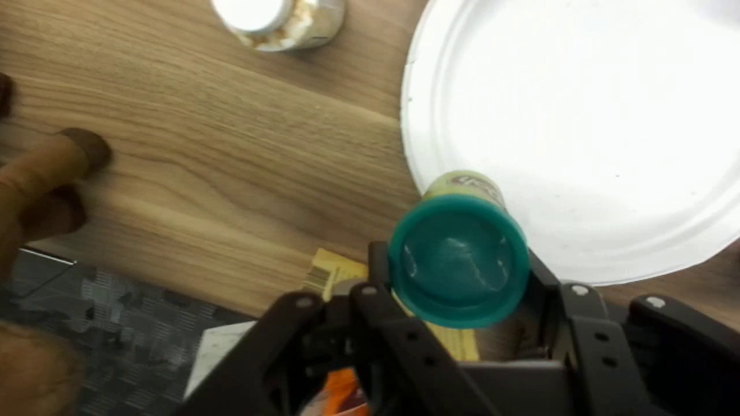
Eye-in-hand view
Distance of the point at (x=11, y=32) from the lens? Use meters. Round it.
0.26 m
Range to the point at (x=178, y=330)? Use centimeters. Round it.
49 cm
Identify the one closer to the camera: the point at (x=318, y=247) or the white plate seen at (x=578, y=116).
the white plate seen at (x=578, y=116)
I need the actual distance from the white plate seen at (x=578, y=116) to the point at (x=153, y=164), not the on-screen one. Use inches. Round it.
10 in
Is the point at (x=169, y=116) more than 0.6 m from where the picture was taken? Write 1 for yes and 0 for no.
0
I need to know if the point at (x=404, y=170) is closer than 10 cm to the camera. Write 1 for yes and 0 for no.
0
